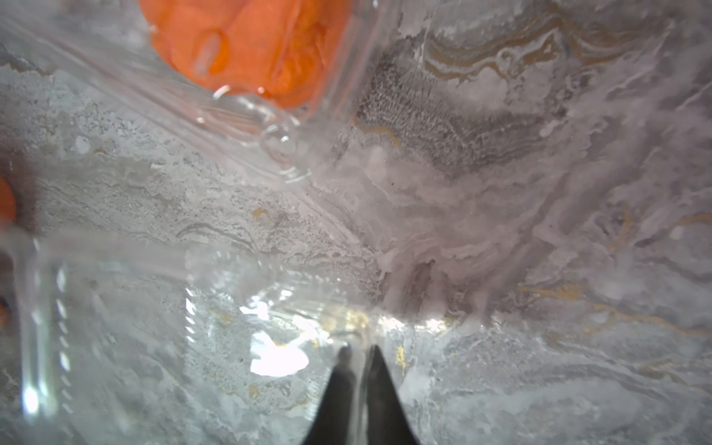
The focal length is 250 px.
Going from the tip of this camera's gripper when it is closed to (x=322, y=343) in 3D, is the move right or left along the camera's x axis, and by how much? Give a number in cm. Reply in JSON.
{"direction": "left", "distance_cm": 1.9}

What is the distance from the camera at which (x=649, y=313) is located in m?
0.106

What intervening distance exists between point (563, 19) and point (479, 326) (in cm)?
12.6

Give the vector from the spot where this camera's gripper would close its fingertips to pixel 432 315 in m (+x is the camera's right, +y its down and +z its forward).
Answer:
(0.037, -0.006, 0.028)

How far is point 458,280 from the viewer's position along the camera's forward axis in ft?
0.390

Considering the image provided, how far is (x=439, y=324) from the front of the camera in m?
0.123

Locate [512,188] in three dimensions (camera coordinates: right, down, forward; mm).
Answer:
(68, -12, 109)

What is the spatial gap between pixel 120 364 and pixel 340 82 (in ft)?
0.721

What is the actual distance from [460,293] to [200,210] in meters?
0.144

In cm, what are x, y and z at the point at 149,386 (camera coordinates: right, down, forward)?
(-13.7, 10.4, 16.5)

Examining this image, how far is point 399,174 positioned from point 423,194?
1.4 centimetres

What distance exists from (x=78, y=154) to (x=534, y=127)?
0.248 m

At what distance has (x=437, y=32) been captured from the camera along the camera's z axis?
10.7cm

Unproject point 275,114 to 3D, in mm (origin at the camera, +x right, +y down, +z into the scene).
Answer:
(-40, -48, 125)

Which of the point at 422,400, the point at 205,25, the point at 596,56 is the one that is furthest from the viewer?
the point at 422,400

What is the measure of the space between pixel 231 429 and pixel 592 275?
0.213m

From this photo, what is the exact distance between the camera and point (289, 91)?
3.23 inches

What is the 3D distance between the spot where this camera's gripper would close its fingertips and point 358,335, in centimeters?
3.8

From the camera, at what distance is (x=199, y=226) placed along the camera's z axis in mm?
142

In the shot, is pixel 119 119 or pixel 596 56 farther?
pixel 119 119

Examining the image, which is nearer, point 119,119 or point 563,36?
point 563,36

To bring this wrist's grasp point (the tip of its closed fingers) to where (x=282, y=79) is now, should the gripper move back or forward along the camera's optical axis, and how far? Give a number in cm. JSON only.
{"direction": "back", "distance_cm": 1.8}

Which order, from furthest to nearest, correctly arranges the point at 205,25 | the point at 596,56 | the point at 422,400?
1. the point at 422,400
2. the point at 596,56
3. the point at 205,25

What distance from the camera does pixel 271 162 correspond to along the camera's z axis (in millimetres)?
129

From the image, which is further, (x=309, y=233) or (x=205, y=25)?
(x=309, y=233)

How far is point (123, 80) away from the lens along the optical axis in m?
0.138

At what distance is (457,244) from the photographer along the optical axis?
117 millimetres
